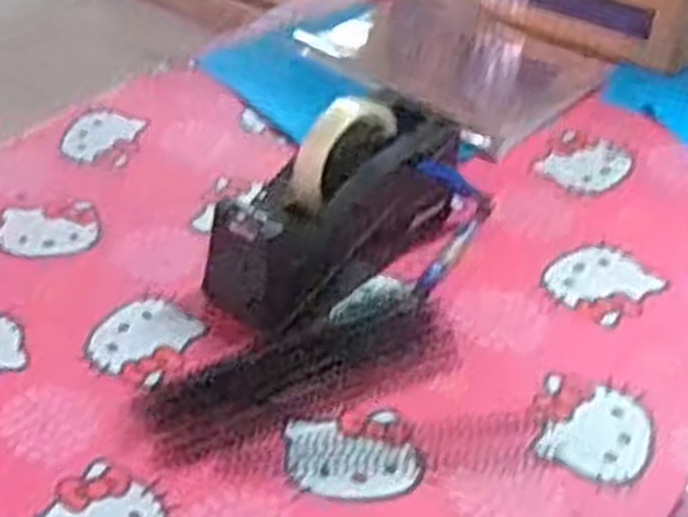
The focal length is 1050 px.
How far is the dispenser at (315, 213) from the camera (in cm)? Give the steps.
Edge pixels: (222, 311), (442, 119)
Real size ≈ 20.7 cm
Apparent size = sqrt((442 - 222)^2 + (311 - 119)^2) = 292 px
Distance = focal length * real size / apparent size = 1050 * 20.7 / 292 = 74.4 cm
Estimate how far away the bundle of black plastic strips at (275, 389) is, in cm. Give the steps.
Edge pixels: (156, 439), (449, 329)
Real size ≈ 20.5 cm
Apparent size = sqrt((449 - 156)^2 + (439 - 329)^2) = 313 px
Distance = focal length * real size / apparent size = 1050 * 20.5 / 313 = 68.8 cm
